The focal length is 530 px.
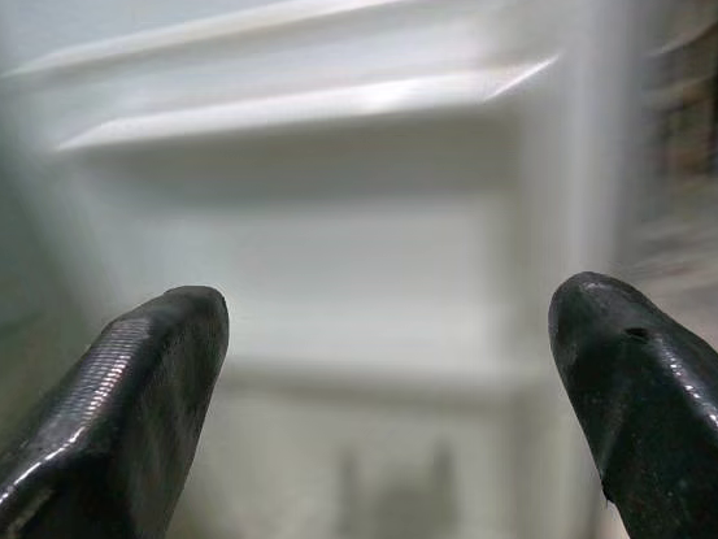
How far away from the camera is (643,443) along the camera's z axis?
6.9 centimetres

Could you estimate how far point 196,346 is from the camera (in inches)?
3.37

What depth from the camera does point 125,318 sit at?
79mm

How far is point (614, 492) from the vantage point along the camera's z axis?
79mm

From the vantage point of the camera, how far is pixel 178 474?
3.11 inches

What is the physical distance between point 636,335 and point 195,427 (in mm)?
70

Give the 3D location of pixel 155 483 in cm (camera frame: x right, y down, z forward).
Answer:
(-2.7, 2.9, 6.9)

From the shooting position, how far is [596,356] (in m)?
0.08

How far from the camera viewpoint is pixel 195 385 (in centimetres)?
8.5

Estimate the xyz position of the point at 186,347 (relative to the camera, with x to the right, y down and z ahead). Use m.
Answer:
(-0.027, 0.012, 0.080)

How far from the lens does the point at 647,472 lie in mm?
69

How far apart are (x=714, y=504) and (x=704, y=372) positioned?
1.5 centimetres

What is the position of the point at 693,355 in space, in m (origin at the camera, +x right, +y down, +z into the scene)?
(0.043, 0.011, 0.067)

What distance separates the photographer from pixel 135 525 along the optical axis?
0.211 feet

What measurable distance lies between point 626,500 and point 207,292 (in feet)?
0.25
